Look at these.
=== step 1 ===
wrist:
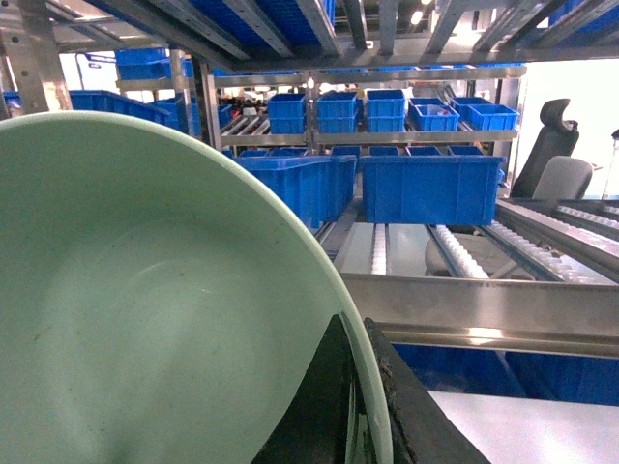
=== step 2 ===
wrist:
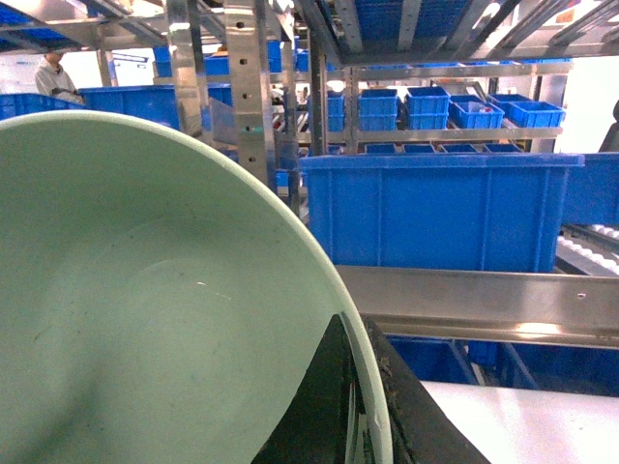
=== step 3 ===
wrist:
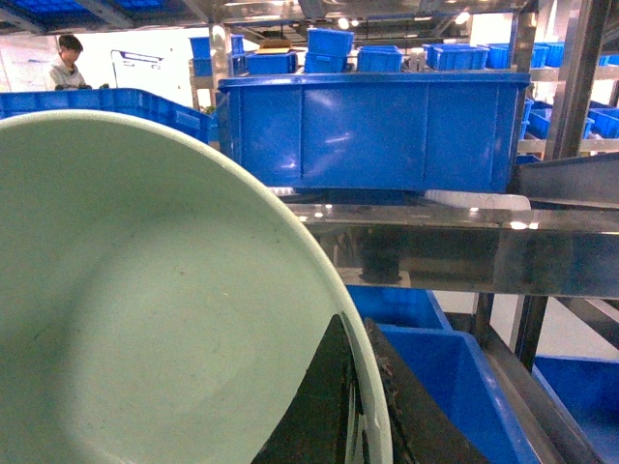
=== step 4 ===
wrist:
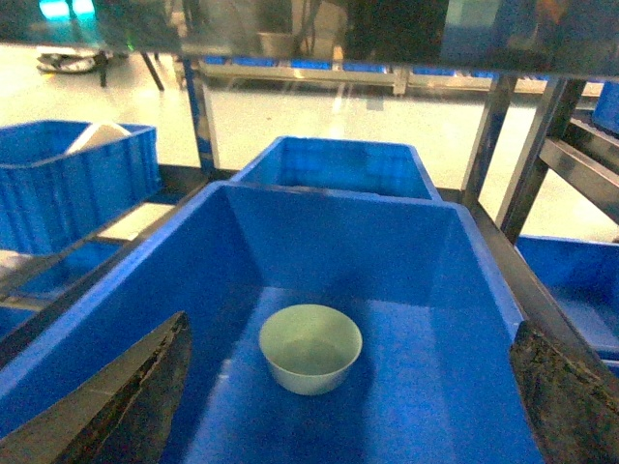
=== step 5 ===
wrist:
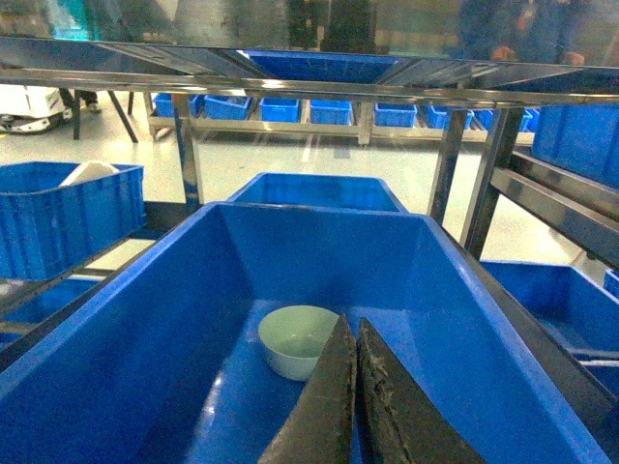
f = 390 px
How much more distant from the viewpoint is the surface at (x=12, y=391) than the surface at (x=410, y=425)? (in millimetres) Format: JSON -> {"value_mm": 161}
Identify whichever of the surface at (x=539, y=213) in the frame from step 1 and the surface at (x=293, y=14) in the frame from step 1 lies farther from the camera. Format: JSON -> {"value": "surface at (x=539, y=213) in the frame from step 1"}
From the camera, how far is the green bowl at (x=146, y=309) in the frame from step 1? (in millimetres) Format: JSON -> {"value_mm": 119}
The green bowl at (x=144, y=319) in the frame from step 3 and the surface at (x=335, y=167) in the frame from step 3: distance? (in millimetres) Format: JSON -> {"value_mm": 552}
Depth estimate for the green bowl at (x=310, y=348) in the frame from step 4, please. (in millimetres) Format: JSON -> {"value_mm": 499}
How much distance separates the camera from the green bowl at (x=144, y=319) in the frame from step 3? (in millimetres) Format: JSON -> {"value_mm": 115}
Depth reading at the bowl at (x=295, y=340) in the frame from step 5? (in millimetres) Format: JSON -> {"value_mm": 543}
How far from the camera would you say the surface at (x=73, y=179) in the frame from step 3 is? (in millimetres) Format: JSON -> {"value_mm": 93}
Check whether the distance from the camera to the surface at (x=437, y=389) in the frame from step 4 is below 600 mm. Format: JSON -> {"value": true}
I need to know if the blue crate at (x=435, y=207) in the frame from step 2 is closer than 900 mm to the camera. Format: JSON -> {"value": true}
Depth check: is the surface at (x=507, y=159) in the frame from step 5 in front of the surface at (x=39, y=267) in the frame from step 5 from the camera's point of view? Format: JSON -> {"value": false}
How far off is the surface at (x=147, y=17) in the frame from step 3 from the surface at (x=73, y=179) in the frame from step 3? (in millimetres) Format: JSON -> {"value_mm": 1028}
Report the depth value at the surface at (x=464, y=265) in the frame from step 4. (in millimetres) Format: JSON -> {"value_mm": 442}
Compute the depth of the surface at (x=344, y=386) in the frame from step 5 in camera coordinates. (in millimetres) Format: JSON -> {"value_mm": 73}
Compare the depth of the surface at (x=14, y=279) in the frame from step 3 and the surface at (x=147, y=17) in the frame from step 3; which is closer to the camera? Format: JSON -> {"value": "surface at (x=14, y=279) in the frame from step 3"}
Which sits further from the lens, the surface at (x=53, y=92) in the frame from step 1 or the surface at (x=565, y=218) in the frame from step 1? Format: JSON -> {"value": "surface at (x=565, y=218) in the frame from step 1"}
